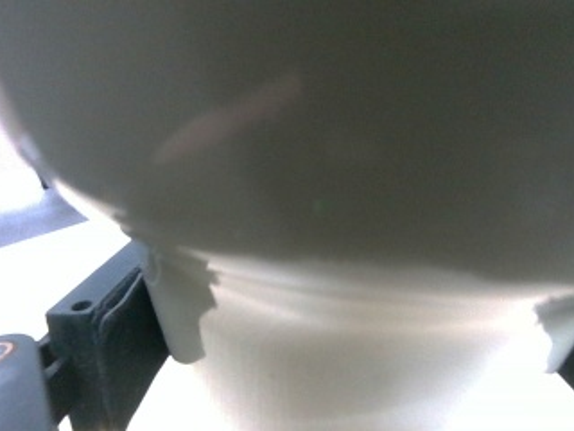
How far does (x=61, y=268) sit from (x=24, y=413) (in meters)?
0.360

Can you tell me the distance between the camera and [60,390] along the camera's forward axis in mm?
65

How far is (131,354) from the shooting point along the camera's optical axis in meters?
0.075

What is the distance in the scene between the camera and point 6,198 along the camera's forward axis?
2.013m

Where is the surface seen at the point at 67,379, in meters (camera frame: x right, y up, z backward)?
(-0.036, -0.027, -0.067)

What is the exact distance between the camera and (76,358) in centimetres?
6.8

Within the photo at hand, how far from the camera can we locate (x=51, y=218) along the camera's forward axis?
6.021 ft

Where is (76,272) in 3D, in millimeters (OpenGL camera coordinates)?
(-188, -51, -363)

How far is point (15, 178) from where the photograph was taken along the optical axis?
7.282 ft

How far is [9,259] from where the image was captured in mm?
382

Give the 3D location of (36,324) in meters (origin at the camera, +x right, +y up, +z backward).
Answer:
(-0.189, -0.082, -0.308)

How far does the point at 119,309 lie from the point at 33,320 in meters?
0.297

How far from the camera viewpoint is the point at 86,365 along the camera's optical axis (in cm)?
6.8

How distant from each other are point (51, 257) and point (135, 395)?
1.191 ft

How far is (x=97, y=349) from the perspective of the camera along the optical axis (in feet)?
0.220
